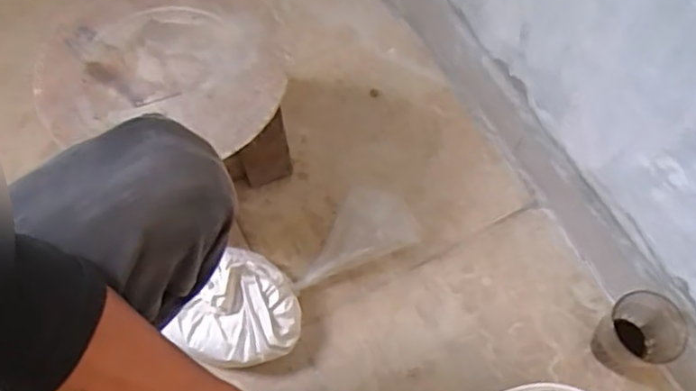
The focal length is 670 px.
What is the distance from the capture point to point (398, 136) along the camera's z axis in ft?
2.551

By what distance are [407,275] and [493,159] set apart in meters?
0.176

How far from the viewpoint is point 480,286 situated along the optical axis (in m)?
0.717

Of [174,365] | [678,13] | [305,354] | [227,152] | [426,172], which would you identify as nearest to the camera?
[174,365]

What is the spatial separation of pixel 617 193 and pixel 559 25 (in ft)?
0.552

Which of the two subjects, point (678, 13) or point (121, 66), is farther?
point (121, 66)

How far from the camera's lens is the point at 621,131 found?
61.5 centimetres

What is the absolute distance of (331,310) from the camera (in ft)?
2.294

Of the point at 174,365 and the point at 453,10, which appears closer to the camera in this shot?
the point at 174,365

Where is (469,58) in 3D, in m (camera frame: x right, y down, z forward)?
(0.138, -0.157, 0.766)

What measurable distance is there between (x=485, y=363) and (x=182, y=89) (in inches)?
15.86

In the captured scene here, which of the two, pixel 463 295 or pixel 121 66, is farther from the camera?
pixel 463 295

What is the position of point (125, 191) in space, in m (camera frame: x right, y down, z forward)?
(-0.131, -0.002, 0.390)

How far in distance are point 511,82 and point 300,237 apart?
11.11 inches

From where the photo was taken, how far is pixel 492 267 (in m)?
0.725

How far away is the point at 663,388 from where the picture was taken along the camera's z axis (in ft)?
2.216

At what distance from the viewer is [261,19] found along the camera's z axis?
25.29 inches

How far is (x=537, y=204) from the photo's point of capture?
2.475 feet

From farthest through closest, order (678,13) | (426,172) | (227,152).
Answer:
1. (426,172)
2. (227,152)
3. (678,13)

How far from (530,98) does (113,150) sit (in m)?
0.459

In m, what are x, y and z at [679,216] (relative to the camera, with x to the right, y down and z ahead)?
(0.285, 0.018, 0.587)

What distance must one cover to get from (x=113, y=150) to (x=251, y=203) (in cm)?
35.4

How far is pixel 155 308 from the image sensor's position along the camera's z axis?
419 millimetres
